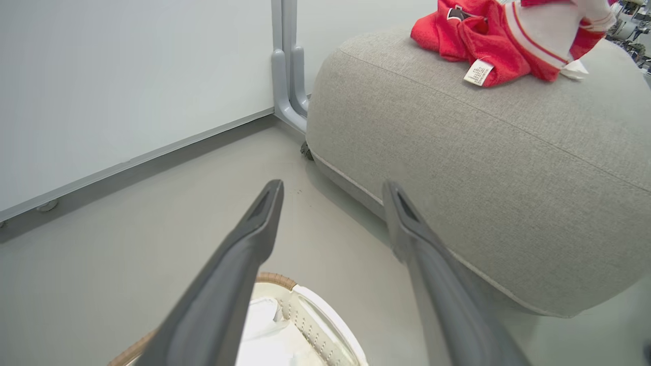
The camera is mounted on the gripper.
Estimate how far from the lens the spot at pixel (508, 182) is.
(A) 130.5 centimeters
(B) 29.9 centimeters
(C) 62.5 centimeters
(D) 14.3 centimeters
B
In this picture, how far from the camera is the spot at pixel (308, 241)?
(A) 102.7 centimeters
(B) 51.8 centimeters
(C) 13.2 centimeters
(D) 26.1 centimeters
B
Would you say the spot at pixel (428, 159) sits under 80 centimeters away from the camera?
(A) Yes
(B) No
A
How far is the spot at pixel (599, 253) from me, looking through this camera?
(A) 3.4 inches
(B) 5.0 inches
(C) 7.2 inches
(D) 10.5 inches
D
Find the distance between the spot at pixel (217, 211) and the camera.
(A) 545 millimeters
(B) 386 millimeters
A
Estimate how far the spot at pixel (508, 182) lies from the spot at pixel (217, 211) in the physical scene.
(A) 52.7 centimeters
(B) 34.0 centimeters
A
